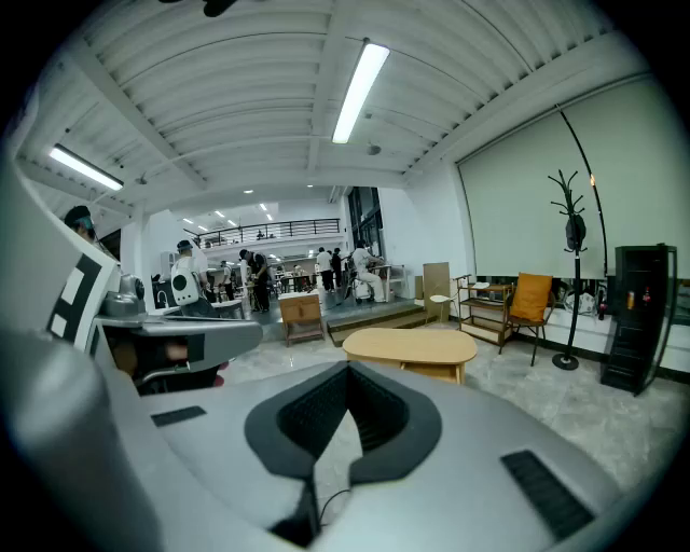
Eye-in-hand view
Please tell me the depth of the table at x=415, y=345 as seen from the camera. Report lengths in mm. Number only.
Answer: 1096
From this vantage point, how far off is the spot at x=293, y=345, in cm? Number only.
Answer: 234.1
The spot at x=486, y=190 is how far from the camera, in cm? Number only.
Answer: 172.6
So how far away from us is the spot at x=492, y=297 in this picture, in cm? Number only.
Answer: 191.4
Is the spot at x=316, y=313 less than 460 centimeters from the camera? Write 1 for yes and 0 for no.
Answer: 1
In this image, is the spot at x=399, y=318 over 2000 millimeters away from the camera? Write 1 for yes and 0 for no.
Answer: 1
